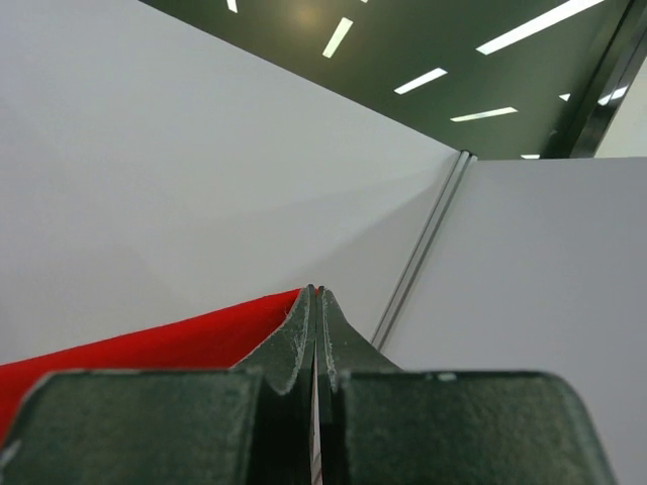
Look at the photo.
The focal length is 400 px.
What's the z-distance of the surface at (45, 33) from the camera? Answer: The surface at (45, 33) sits 68.0 cm from the camera.
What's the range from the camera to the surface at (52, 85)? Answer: The estimated depth of the surface at (52, 85) from the camera is 69.7 cm.
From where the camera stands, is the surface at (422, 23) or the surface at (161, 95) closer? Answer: Between the surface at (422, 23) and the surface at (161, 95), the one that comes first in depth is the surface at (161, 95).
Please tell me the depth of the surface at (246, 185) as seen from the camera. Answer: The camera's distance to the surface at (246, 185) comes out to 77.8 cm.
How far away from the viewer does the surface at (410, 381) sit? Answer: The surface at (410, 381) sits 3.4 cm from the camera.
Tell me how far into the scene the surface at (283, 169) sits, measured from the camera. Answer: The camera sees the surface at (283, 169) at a depth of 78.1 cm.
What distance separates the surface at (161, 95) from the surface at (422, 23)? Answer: Going straight from the surface at (161, 95) to the surface at (422, 23) covers 69.6 cm.
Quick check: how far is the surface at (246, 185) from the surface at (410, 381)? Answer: The 3D distance between the surface at (246, 185) and the surface at (410, 381) comes to 77.1 cm.
